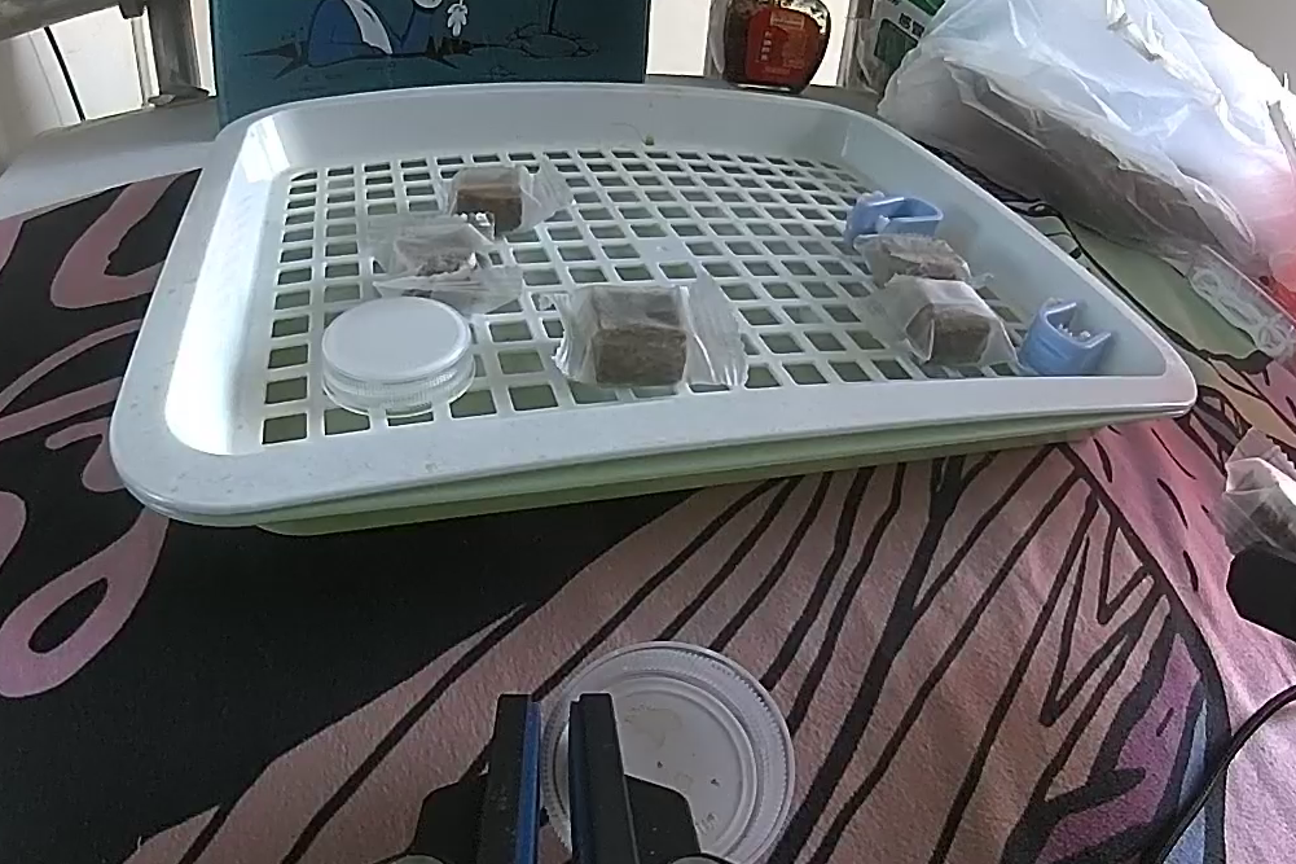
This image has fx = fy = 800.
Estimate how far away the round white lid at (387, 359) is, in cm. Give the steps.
Real size ≈ 3.9 cm
Edges: (320, 376), (472, 338)
Size in pixels = √((472 − 320)² + (376 − 338)²) = 157 px
Depth = focal length × real size ÷ size in pixels = 800 × 3.9 ÷ 157 = 19.9 cm
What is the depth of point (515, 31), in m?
0.400
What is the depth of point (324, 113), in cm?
30.7
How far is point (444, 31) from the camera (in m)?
0.391
